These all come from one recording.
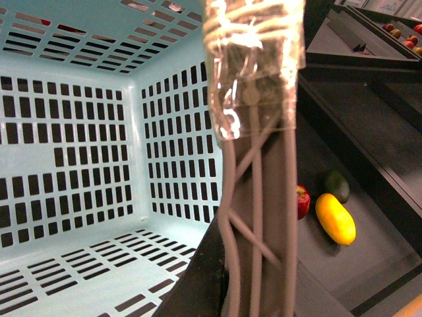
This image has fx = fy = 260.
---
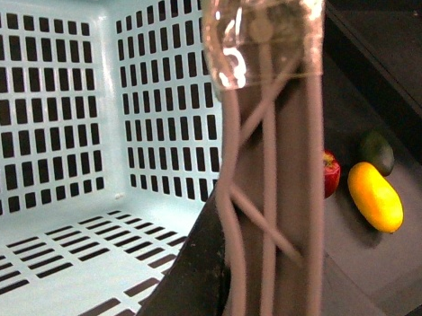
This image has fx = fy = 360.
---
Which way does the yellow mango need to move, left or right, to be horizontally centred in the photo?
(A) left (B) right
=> A
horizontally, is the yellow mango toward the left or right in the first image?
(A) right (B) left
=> A
